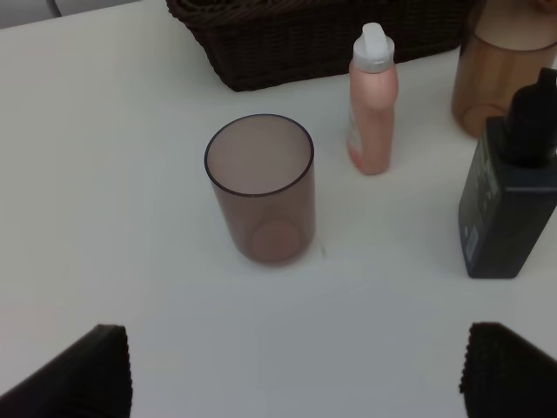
1. camera to the deeper dark brown wicker basket at pixel (305, 43) distance pls
48.0 centimeters
2. Let's figure out how wide the white cap at pixel (373, 50) is.
2.7 centimeters
3. Measure the straight-line distance from the dark green pump bottle at pixel (510, 200) to the deeper dark brown wicker basket at pixel (305, 43).
24.9 centimeters
